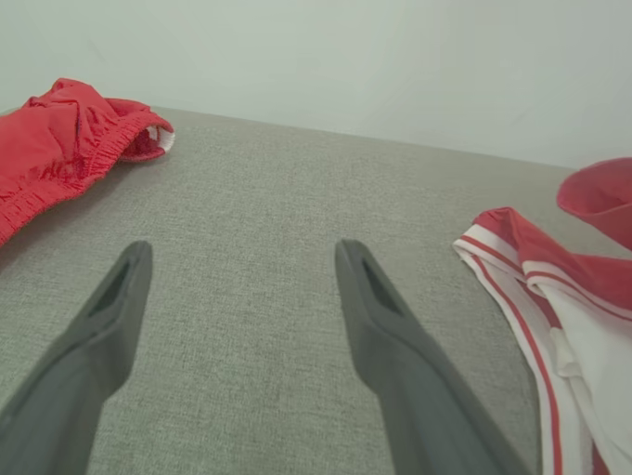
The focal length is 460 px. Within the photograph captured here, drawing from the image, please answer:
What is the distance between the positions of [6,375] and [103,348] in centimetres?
15.0

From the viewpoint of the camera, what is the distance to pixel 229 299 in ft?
0.77

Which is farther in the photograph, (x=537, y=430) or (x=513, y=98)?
(x=513, y=98)

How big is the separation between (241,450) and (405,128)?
53.5cm

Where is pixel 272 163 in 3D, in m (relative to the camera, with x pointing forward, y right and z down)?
(0.367, -0.036, -0.060)

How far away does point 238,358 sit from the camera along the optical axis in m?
0.21

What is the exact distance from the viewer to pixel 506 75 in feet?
1.99

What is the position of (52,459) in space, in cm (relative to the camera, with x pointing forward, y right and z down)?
(5.7, -3.6, 3.1)

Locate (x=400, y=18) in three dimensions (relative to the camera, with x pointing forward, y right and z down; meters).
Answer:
(0.566, 0.099, -0.264)

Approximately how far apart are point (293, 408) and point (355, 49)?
49.8cm

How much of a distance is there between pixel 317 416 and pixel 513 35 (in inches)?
21.68

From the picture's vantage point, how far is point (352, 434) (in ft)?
0.64

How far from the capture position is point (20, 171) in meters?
0.23

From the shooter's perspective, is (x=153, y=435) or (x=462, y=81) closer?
(x=153, y=435)

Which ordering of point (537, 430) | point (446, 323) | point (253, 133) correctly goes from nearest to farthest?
point (537, 430)
point (446, 323)
point (253, 133)

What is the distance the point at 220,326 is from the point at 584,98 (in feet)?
1.95

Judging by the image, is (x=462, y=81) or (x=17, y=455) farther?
(x=462, y=81)

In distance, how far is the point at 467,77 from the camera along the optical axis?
0.61 metres

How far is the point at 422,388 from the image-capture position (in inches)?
3.05

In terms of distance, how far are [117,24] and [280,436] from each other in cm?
57.1

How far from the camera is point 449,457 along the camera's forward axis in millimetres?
68

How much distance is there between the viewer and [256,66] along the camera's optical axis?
0.59 metres

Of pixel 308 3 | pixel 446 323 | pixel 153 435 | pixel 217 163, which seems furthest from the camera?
pixel 308 3
